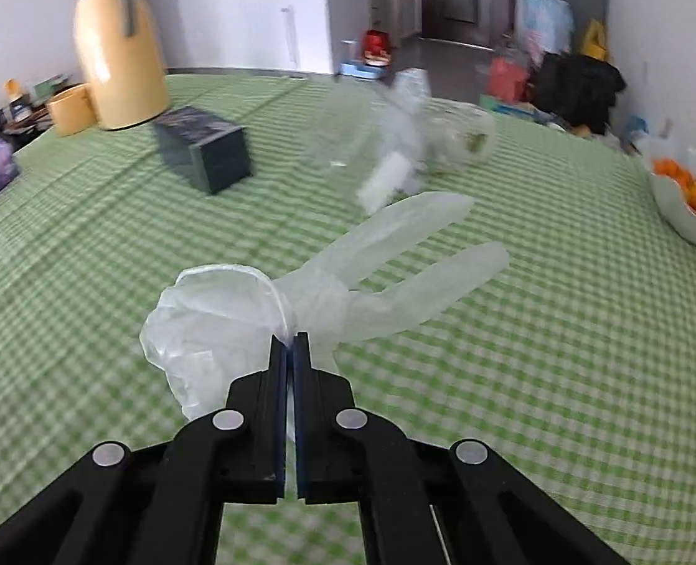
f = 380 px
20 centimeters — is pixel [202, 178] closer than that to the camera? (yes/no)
No.

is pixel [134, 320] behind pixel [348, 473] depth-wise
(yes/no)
Yes.

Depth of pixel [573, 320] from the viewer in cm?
26.1

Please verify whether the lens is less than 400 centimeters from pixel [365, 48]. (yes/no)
Yes.

